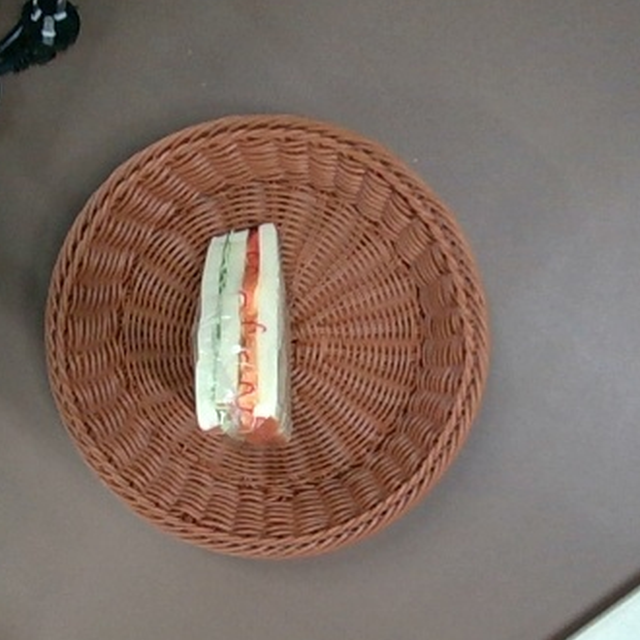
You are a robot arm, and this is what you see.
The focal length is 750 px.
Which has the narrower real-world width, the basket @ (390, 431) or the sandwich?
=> The sandwich
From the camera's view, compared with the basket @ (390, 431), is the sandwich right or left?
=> Left
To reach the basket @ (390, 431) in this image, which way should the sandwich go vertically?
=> Down
